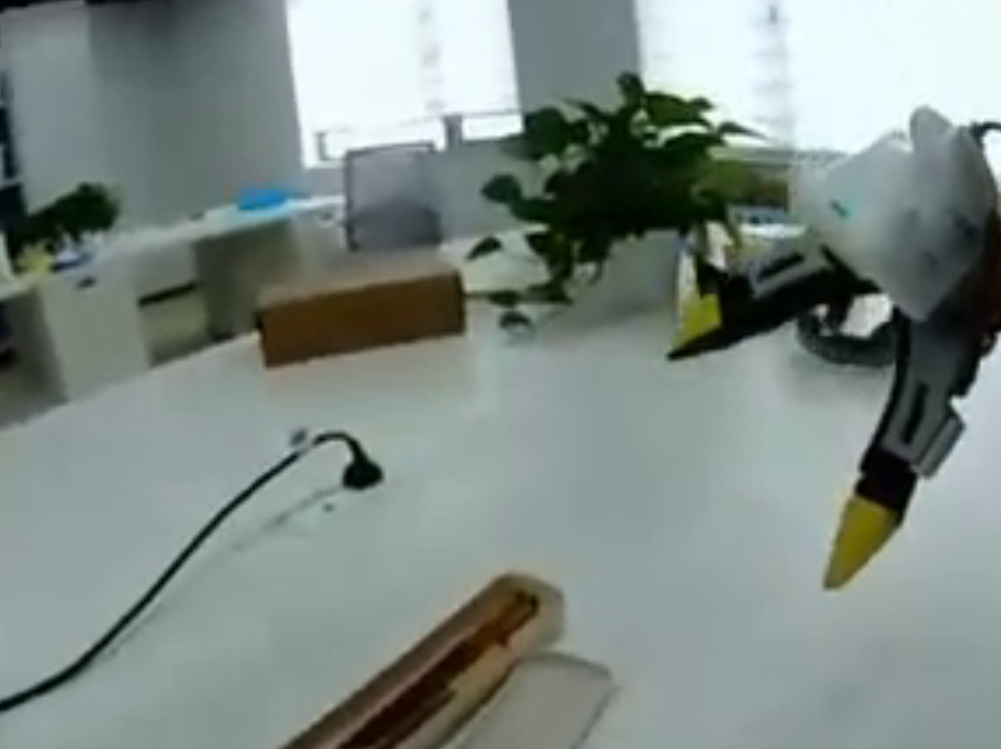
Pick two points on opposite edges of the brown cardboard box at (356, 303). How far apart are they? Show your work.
Physical size ~ 28.7 cm
Edges: (260, 321), (459, 285)
Apparent size = sqrt((459 - 260)**2 + (321 - 285)**2) = 202 px
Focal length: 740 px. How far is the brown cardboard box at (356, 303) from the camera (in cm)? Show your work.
Depth = focal length * physical size / apparent size = 740 * 28.7 / 202 = 105.1 cm
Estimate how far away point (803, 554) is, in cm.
50.2
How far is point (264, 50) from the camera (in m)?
4.017
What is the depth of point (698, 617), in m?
0.458
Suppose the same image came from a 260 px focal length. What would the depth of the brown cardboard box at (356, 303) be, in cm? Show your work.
Depth = focal length * physical size / apparent size = 260 * 28.7 / 202 = 36.9 cm
